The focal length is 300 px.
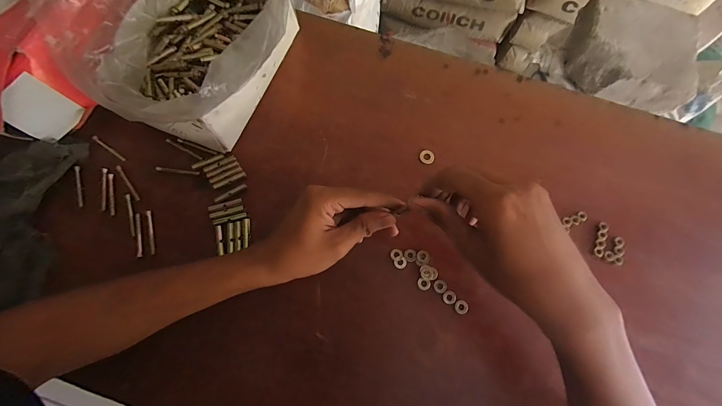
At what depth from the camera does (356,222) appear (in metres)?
0.285

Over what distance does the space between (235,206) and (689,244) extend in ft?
1.688

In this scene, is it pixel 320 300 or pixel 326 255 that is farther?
pixel 320 300

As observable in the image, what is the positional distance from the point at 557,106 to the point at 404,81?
196mm

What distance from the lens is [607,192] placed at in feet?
1.164

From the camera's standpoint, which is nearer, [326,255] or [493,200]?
[493,200]

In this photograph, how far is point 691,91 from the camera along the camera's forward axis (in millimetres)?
549

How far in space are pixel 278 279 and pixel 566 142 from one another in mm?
367

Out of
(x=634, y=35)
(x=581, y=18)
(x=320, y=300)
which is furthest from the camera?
(x=581, y=18)

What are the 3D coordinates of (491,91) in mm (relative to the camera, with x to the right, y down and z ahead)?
(164, -140, 383)

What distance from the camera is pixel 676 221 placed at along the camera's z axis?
1.164 ft

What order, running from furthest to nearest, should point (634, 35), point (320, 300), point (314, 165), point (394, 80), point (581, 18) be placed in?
point (581, 18) → point (634, 35) → point (394, 80) → point (314, 165) → point (320, 300)

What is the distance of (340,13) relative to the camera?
1.778 feet

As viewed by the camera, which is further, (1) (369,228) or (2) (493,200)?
(1) (369,228)

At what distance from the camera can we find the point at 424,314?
1.044 feet

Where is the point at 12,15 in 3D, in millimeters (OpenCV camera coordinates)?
(-331, -178, 288)

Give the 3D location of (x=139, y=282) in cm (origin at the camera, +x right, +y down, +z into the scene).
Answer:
(-20.0, 7.2, 27.5)

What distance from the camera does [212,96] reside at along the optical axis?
0.271 metres

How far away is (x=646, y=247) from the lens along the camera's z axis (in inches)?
13.57

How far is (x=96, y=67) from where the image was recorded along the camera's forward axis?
286mm

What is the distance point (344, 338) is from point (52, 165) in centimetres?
35.2

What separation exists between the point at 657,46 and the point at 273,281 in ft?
2.596

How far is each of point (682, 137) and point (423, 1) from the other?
2.598 ft
